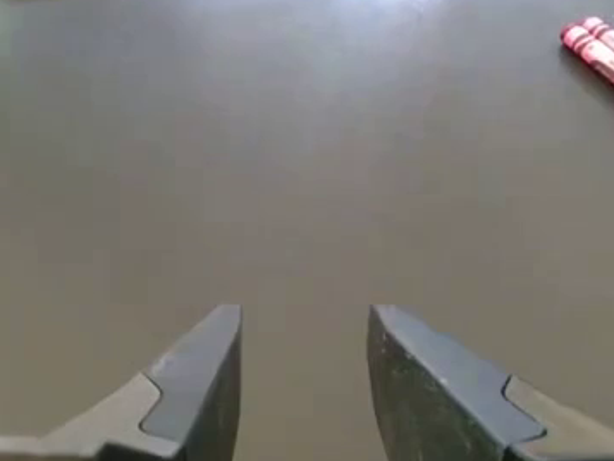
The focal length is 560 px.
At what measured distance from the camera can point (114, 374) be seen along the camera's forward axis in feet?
0.616

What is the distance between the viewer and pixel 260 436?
171 mm

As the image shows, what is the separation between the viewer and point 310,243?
21.4cm

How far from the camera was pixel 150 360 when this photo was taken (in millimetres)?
190

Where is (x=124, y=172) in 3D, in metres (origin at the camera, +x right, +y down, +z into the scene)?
(-0.084, -0.026, 0.247)

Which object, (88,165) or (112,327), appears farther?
(88,165)

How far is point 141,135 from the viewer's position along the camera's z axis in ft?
0.856

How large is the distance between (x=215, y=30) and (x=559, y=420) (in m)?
0.286

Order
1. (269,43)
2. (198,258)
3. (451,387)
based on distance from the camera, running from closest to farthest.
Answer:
(451,387) < (198,258) < (269,43)

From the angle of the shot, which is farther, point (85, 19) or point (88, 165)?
point (85, 19)

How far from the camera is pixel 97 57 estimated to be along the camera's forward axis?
0.305 m

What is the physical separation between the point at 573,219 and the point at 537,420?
0.532 feet

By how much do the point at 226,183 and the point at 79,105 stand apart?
10.5cm

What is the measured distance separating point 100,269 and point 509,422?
0.185 meters

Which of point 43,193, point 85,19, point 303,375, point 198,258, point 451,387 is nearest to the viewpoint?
point 451,387

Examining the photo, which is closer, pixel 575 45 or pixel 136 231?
pixel 136 231

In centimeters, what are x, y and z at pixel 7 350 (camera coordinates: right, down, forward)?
(-11.3, 4.5, 19.6)

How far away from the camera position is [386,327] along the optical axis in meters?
0.093

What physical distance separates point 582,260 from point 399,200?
6.5 centimetres

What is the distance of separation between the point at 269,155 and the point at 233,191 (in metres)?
0.024

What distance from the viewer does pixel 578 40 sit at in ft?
0.820

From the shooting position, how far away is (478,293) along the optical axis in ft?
0.640

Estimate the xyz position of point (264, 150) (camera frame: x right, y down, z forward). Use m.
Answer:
(-0.020, -0.035, 0.246)
